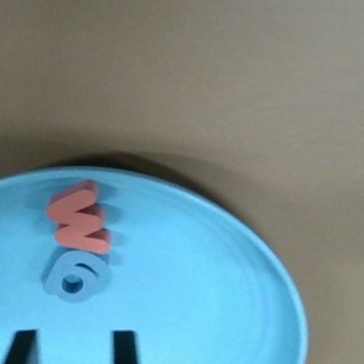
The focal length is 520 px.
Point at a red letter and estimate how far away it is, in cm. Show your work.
Position in the image: (79, 218)
Endpoints: (56, 227), (103, 216)
Span in pixels = √((103 − 56)² + (227 − 216)²) = 48 px
Real span ≈ 2.2 cm
Distance from the camera = focal length × real span ÷ span in pixels = 520 × 2.2 ÷ 48 = 23.8 cm
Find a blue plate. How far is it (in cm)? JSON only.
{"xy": [213, 315], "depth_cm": 25.5}
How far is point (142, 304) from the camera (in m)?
0.26
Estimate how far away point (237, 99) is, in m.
0.20
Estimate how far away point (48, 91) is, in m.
0.21
